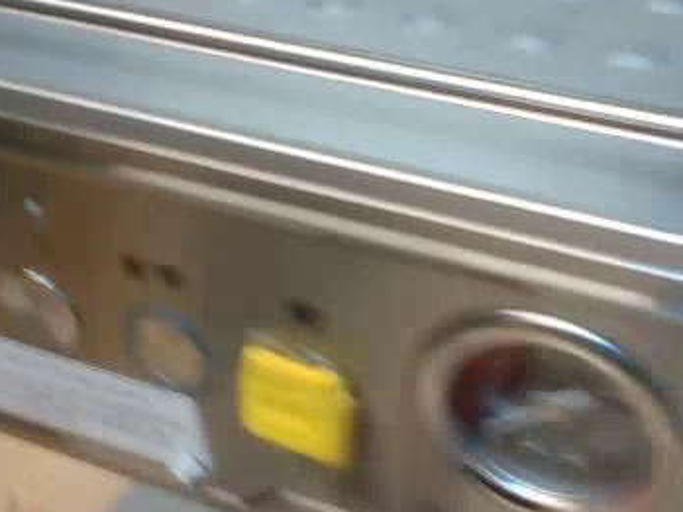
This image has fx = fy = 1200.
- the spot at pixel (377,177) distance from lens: 189 mm
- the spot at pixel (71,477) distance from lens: 569 mm
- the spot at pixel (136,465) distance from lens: 254 mm
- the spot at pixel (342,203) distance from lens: 192 mm
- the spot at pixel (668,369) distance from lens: 180 mm
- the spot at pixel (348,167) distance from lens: 191 mm
